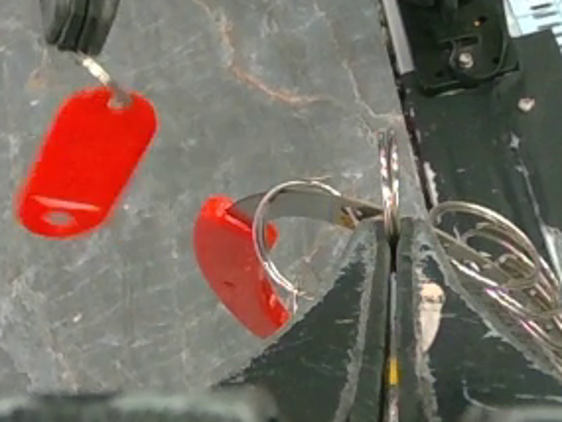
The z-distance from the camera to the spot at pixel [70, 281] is 22.3 inches.
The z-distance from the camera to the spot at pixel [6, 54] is 27.3 inches.
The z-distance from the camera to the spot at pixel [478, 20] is 22.6 inches.
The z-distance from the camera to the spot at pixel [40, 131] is 25.2 inches.
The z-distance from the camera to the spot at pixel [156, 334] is 20.9 inches.
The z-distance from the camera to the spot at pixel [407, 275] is 4.6 inches.
